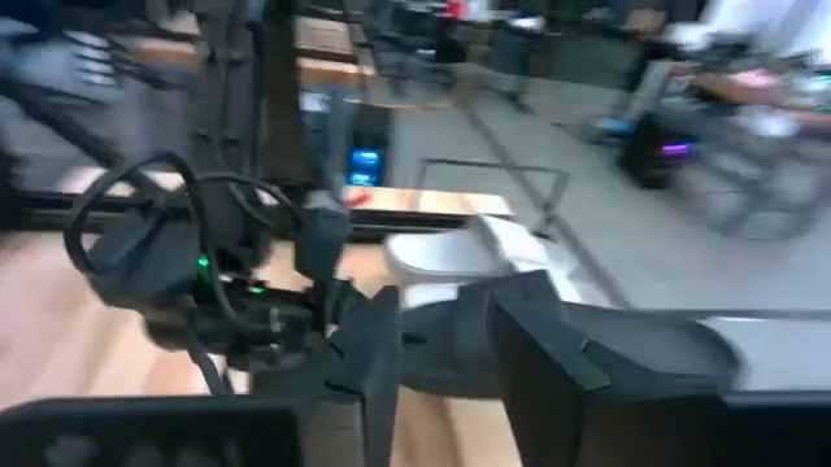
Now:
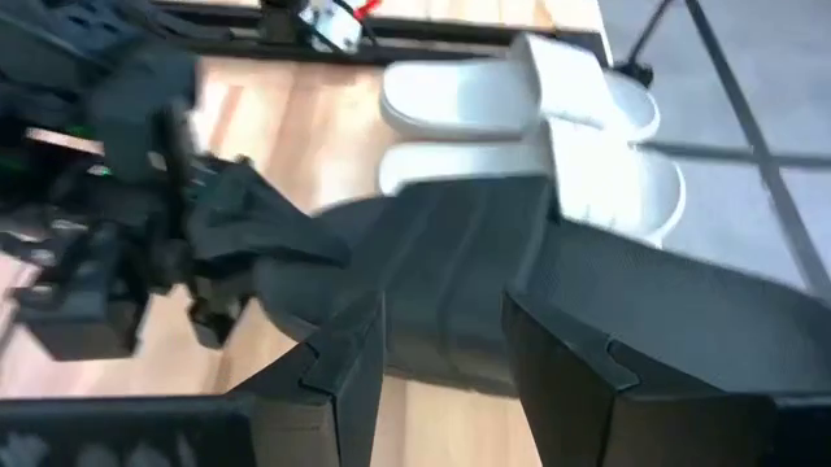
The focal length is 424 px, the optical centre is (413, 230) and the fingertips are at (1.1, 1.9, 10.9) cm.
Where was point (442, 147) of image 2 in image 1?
[440, 285]
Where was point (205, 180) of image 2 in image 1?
[338, 289]
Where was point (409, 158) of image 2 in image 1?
[421, 292]
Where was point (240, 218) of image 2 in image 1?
[354, 311]
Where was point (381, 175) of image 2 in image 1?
[406, 300]
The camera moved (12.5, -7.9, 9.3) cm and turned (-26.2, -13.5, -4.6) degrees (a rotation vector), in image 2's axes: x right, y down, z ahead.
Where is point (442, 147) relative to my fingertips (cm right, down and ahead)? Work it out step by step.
In image 1: (440, 285)
Lens distortion: small
With the camera's turn undone = (440, 285) rotated by (26.2, 13.5, 4.6) degrees = (553, 89)
Disparity in x = 553 - 442 = 111 px
Pixels from centre = 553 - 413 = 140 px
Depth = (focal length * move right - pixels from centre * move ahead) / disparity = (424 * 12.5 - 140 * 9.3) / 111 = (5300 - 1302) / 111 = 3998 / 111 = 36.0 cm
Right of the camera = (x - centre x) * depth / focal length = (442 - 413) * 36.0 / 424 = 2.5 cm
Down from the camera = (y - centre y) * depth / focal length = (147 - 230) * 36.0 / 424 = -7.0 cm
From the fingertips = (right, down, depth) - fingertips = (2.5, -7.0, 36.0) - (1.1, 1.9, 10.9) = (1.4, -8.9, 25.1) cm
Would closing now pinch that exact spot? no
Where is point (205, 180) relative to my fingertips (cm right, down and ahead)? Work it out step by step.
In image 1: (338, 289)
Lens distortion: small
With the camera's turn undone = (338, 289) rotated by (26.2, 13.5, 4.6) degrees = (443, 87)
Disparity in x = 443 - 205 = 238 px
Pixels from centre = 443 - 413 = 30 px
Depth = (focal length * move right - pixels from centre * move ahead) / disparity = (424 * 12.5 - 30 * 9.3) / 238 = (5300 - 279) / 238 = 5021 / 238 = 21.1 cm
Right of the camera = (x - centre x) * depth / focal length = (205 - 413) * 21.1 / 424 = -10.4 cm
Down from the camera = (y - centre y) * depth / focal length = (180 - 230) * 21.1 / 424 = -2.5 cm
From the fingertips = (right, down, depth) - fingertips = (-10.4, -2.5, 21.1) - (1.1, 1.9, 10.9) = (-11.5, -4.4, 10.2) cm
Would closing now pinch that exact spot? no
